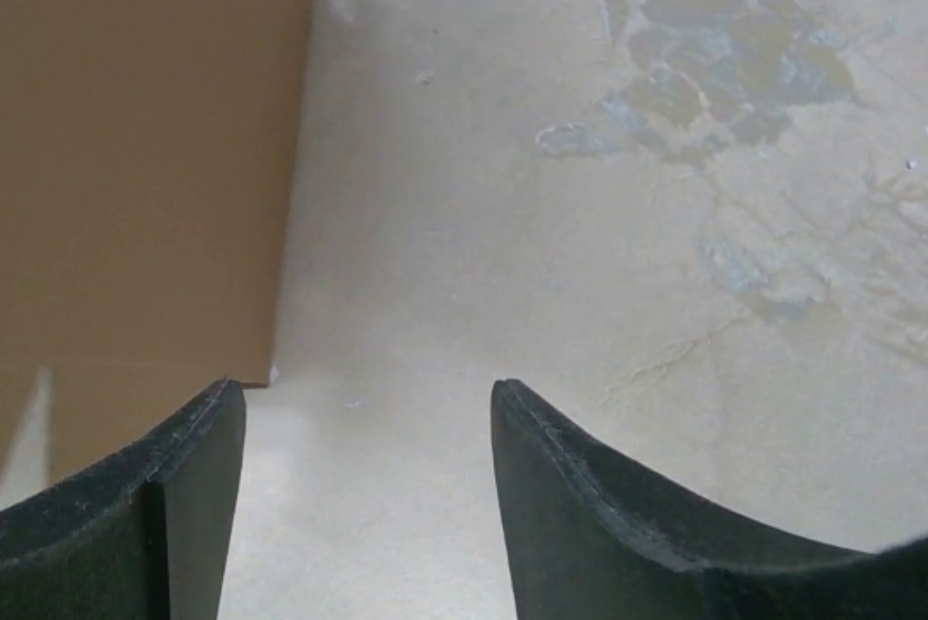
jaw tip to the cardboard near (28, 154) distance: 95 mm
